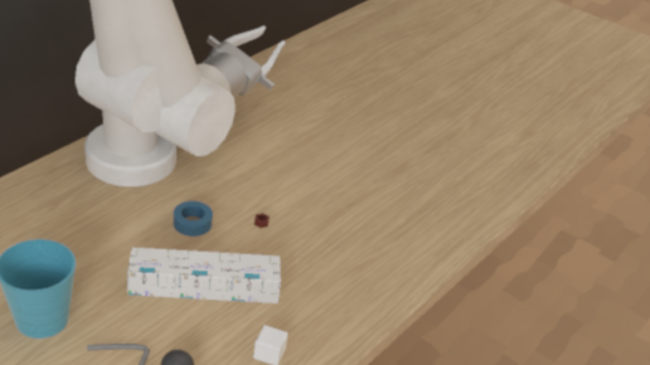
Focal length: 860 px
Question: Say which is more distant from the camera: the spot at pixel (242, 107) or the cup at (38, 273).
A: the cup at (38, 273) B: the spot at pixel (242, 107)
Answer: B

Question: Say which is more distant from the camera: the spot at pixel (632, 322) or the spot at pixel (221, 315).
A: the spot at pixel (632, 322) B: the spot at pixel (221, 315)
Answer: A

Question: Say which is more distant from the camera: the spot at pixel (14, 35) or the block at (270, 345).
A: the block at (270, 345) B: the spot at pixel (14, 35)
Answer: B

Question: Say which is more distant from the camera: the spot at pixel (131, 288) or the spot at pixel (98, 176).
A: the spot at pixel (131, 288) B: the spot at pixel (98, 176)
Answer: B

Question: Quick one: depth of the spot at pixel (149, 62)?
A: 31.2 in B: 43.9 in C: 22.2 in
Answer: B

